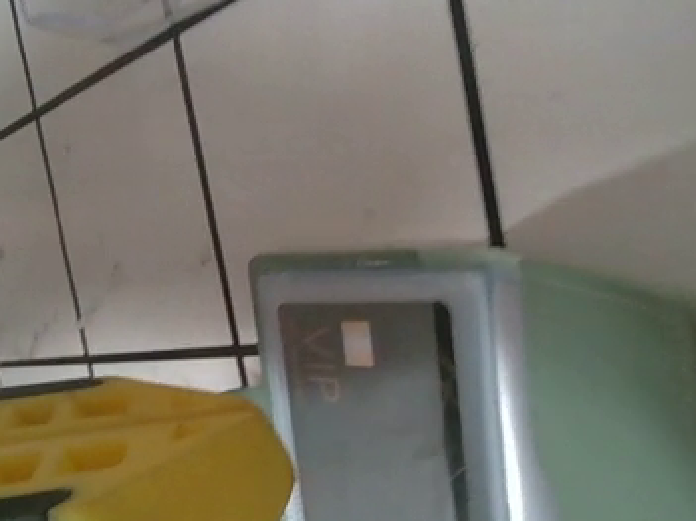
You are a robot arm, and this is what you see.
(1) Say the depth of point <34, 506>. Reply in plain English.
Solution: The distance from the camera to point <34, 506> is 98 mm.
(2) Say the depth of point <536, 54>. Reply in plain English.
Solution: The distance from the camera to point <536, 54> is 162 mm.
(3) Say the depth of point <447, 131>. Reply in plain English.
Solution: The distance from the camera to point <447, 131> is 180 mm.
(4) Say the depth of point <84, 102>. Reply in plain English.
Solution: The distance from the camera to point <84, 102> is 284 mm.
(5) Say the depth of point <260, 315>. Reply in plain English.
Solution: The distance from the camera to point <260, 315> is 215 mm.
